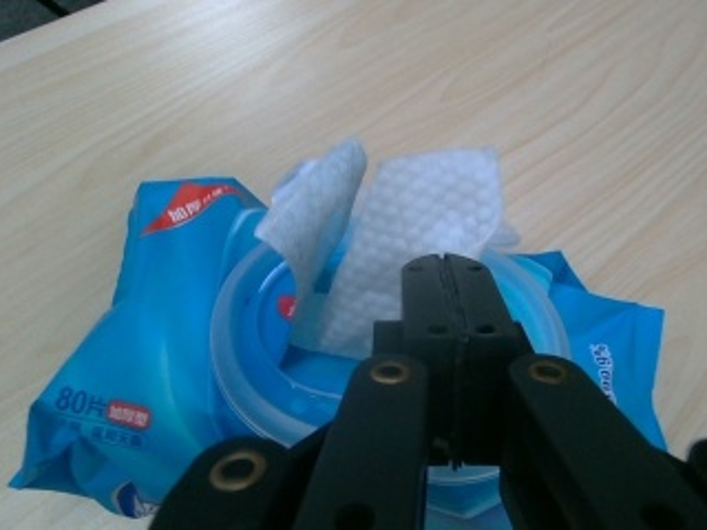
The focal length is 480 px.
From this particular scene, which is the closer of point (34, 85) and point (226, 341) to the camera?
point (226, 341)

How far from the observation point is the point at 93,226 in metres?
0.240

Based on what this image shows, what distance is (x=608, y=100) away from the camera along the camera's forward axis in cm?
28.0

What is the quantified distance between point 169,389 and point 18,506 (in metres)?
0.117

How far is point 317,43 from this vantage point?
0.958 ft

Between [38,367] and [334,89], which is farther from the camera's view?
[334,89]

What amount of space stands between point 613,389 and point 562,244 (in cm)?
9.1

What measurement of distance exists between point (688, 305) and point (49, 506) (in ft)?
0.964

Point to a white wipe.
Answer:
(414,221)

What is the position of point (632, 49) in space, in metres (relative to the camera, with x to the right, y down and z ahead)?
(0.184, -0.142, 0.298)

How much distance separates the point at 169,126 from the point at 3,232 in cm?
9.2

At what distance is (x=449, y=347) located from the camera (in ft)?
0.257

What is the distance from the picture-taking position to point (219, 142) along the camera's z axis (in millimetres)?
261

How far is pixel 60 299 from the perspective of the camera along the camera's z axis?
0.225 metres

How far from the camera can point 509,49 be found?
29.4 centimetres

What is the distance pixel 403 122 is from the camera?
0.269m

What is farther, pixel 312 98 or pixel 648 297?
pixel 312 98

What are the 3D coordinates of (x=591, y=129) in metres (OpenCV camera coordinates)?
(0.140, -0.080, 0.270)
